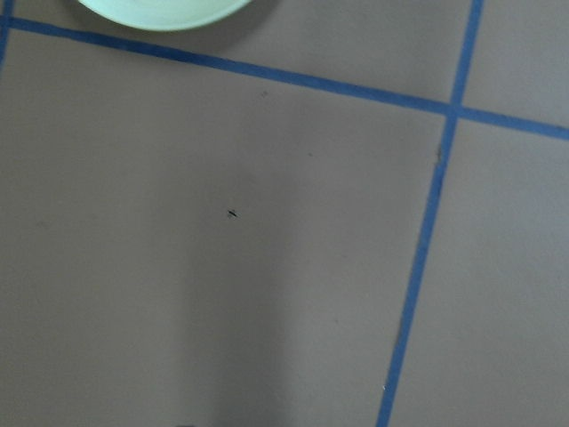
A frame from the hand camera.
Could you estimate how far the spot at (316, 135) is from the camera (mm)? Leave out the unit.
373
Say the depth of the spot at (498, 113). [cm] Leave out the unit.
36
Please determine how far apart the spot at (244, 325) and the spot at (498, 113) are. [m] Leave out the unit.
0.30
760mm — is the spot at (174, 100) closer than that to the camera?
yes
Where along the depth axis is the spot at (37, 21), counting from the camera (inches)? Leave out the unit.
16
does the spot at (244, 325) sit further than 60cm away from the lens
no
